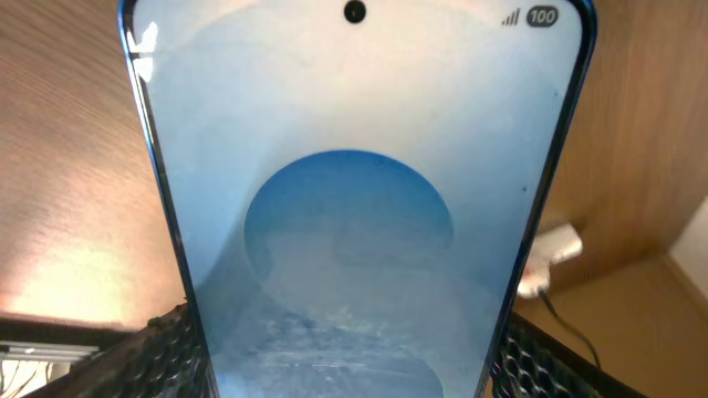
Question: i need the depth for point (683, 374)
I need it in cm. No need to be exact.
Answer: ~66 centimetres

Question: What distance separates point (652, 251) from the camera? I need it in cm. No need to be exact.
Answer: ~70 centimetres

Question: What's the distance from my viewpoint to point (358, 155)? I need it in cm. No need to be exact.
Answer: ~7 centimetres

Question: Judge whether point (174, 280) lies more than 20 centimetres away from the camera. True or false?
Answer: True

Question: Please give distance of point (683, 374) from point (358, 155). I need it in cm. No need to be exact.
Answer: ~91 centimetres

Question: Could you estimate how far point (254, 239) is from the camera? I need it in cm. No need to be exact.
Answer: ~7 centimetres

